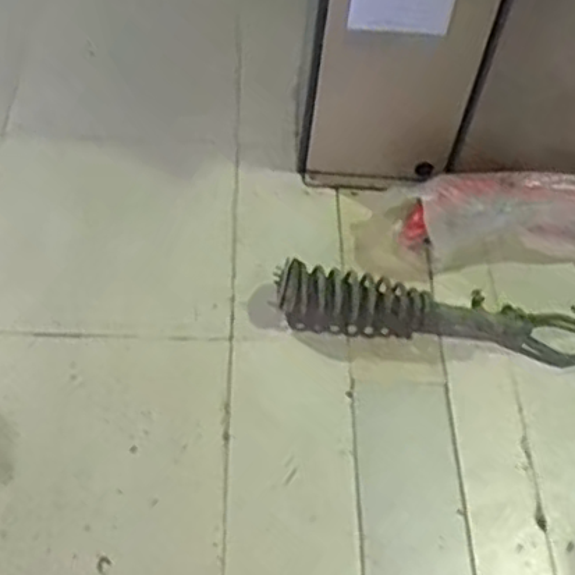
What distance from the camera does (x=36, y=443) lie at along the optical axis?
152.7cm

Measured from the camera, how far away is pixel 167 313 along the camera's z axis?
1716mm

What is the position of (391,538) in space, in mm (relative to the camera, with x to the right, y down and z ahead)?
(185, 444, 1453)

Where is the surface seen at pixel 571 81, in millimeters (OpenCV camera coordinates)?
(602, -437, 1714)

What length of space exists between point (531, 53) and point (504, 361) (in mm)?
631

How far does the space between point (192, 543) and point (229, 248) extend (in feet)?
2.163

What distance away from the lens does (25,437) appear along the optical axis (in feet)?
5.001

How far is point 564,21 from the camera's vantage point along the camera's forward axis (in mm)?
1595

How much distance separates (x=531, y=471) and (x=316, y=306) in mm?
517

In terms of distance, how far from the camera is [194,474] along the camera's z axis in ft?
4.898

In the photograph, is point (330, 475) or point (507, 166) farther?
point (507, 166)

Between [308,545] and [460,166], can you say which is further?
[460,166]

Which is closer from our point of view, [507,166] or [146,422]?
[146,422]

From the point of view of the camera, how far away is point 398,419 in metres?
1.591

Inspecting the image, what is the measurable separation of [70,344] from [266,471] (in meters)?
0.491

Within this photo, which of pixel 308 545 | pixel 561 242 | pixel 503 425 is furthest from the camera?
pixel 561 242

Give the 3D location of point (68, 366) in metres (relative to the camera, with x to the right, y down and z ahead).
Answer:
(-0.441, 0.160, 1.634)

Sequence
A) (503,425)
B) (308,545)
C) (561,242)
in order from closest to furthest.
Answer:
(308,545), (503,425), (561,242)

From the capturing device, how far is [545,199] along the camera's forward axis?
71.22 inches

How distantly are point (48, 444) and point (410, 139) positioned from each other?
1.005 meters

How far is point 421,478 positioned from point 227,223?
0.708 metres

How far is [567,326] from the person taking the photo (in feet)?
5.628

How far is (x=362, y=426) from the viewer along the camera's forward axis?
158.1cm
